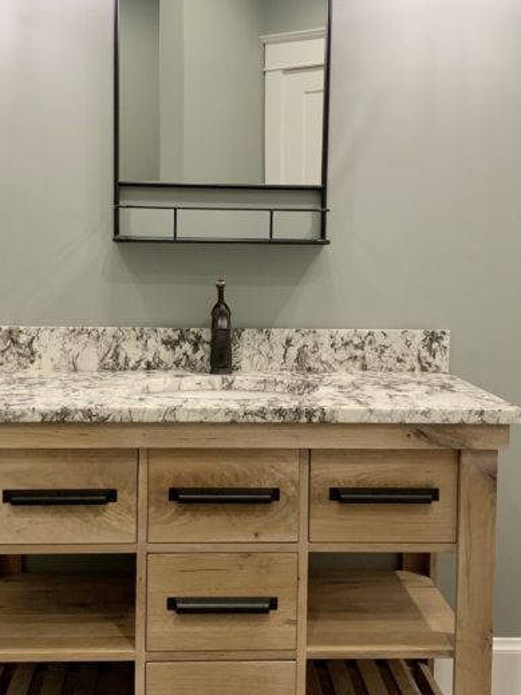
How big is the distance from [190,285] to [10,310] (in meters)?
0.44

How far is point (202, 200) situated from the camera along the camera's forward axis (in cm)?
230

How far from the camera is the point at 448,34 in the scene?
7.60ft

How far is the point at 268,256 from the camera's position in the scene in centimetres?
234

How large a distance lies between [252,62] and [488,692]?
1493 mm

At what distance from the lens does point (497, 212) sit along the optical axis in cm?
237

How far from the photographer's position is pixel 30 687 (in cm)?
219

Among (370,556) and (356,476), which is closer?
(356,476)

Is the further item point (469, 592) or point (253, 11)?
point (253, 11)

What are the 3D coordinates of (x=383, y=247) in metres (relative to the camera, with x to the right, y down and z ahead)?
(0.31, -0.25, 2.36)

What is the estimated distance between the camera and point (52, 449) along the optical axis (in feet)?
5.91

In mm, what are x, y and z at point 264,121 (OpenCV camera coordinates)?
(10, -546, 2269)

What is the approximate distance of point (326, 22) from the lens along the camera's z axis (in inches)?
88.7

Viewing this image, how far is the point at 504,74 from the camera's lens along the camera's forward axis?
2.33 m

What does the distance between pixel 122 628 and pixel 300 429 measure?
1.83 feet

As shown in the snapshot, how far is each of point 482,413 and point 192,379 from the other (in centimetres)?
70

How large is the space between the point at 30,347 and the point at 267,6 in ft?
3.28

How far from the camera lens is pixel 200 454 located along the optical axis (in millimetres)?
1832

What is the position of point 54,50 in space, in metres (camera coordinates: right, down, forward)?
(-0.49, -0.71, 2.25)

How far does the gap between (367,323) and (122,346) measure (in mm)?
612
